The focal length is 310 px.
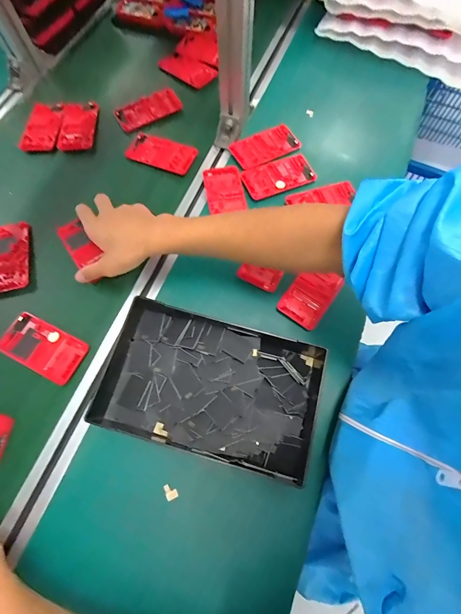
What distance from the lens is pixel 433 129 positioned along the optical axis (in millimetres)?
1412

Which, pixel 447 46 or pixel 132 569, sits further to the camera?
pixel 447 46

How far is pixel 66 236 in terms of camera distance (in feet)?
1.604

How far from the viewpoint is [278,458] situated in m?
0.355

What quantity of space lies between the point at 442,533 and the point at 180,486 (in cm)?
33.4

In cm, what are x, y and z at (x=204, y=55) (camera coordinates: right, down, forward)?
(-5.2, -51.3, 62.6)

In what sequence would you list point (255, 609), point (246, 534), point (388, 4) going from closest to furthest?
point (255, 609) < point (246, 534) < point (388, 4)

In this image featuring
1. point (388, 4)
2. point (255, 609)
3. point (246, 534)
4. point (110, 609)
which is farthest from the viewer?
point (388, 4)

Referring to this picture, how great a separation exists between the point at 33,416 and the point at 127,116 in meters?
0.547

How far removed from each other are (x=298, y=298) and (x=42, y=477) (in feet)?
1.325

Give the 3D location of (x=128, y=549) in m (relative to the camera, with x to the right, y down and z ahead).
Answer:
(-0.124, 0.294, 0.373)

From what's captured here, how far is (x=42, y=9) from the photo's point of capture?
2.076 ft

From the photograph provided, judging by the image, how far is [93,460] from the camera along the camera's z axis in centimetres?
41.9

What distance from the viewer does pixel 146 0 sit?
0.681 metres

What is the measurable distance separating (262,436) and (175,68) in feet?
2.328

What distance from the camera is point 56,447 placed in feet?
1.299

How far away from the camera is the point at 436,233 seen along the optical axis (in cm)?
22.2

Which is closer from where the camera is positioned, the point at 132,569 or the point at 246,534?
the point at 132,569

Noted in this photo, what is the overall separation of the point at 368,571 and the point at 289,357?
0.221m

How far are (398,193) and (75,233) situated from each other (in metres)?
0.447

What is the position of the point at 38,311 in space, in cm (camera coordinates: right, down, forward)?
(-42.7, 0.9, 68.4)

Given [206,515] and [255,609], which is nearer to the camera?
[255,609]

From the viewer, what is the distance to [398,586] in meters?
0.230
